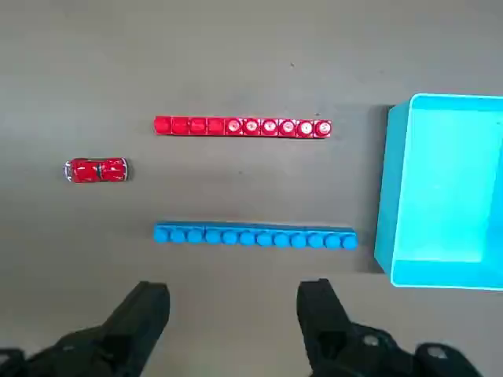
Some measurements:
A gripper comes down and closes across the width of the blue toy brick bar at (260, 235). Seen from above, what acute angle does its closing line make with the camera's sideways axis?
88°.
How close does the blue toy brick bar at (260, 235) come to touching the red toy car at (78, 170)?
9.9 centimeters.
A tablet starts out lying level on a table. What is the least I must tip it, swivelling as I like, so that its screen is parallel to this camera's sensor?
8°.
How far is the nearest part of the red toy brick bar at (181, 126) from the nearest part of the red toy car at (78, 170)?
8.3 centimeters.
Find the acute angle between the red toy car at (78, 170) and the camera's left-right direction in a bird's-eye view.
0°.
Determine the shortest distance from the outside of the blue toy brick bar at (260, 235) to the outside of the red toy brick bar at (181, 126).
15.9 centimeters.
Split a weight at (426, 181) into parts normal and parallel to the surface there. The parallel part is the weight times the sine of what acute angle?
0°.
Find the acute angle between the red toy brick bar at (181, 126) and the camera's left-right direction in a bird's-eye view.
1°.
